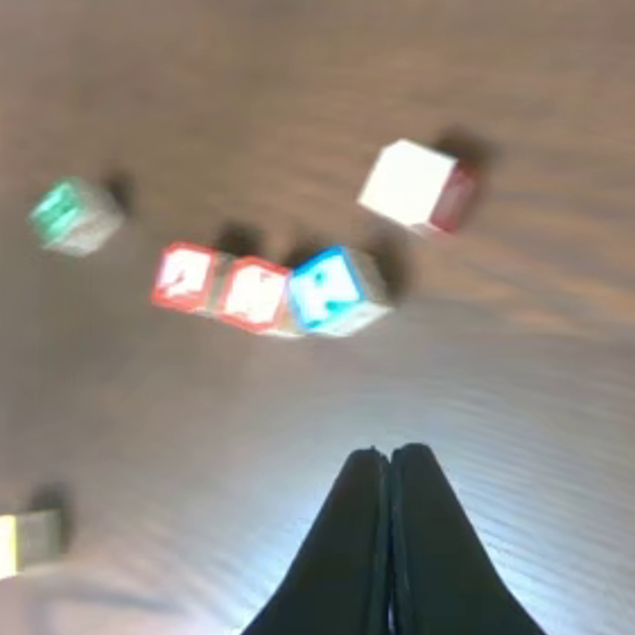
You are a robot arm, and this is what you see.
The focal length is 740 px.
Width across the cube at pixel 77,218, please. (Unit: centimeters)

It measures about 4.5 cm.

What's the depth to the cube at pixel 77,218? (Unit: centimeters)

41.1 cm.

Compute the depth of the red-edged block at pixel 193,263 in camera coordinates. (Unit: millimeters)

Somewhere near 362 mm.

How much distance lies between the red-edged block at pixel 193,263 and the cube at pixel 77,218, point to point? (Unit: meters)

About 0.094 m.

